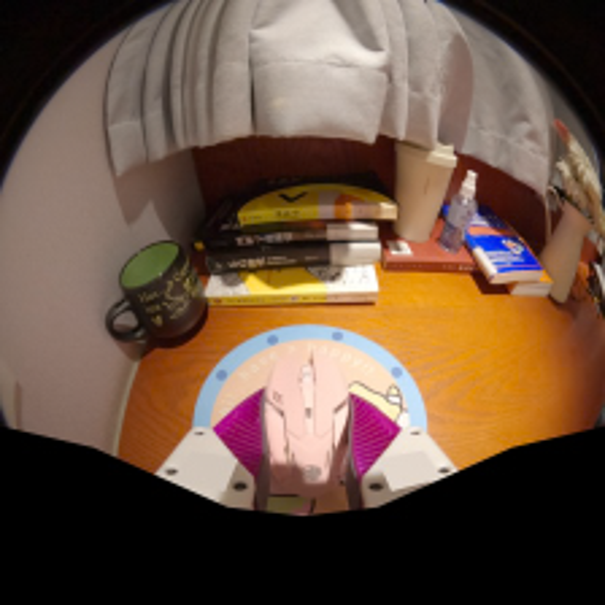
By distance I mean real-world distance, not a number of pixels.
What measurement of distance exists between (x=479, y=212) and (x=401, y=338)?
1.157ft

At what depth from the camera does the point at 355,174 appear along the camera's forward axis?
36.0 centimetres

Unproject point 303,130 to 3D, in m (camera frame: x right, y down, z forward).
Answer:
(0.001, -0.124, 0.139)

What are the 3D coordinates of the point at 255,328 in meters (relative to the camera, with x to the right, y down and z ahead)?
(-0.055, 0.030, 0.266)

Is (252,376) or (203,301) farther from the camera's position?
(203,301)

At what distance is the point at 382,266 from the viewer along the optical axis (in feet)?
1.076

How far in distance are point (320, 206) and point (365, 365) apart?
0.623ft

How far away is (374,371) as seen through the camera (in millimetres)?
219

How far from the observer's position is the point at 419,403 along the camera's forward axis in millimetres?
190

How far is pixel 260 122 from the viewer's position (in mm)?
143

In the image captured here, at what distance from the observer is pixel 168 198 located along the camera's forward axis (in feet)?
0.958

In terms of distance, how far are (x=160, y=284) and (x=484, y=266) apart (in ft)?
1.351

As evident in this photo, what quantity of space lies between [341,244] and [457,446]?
0.260 meters

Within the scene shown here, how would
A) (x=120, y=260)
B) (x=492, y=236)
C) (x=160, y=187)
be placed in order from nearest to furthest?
(x=120, y=260) → (x=160, y=187) → (x=492, y=236)

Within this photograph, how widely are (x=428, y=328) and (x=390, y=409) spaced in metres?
0.112

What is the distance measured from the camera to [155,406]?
199 mm

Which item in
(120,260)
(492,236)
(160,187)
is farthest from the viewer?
(492,236)

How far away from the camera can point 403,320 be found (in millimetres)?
261

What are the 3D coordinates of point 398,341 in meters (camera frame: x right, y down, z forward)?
(0.104, 0.044, 0.242)

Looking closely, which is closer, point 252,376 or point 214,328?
point 252,376

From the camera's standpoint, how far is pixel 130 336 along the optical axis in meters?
0.206

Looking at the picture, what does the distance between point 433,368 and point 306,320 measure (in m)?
0.153
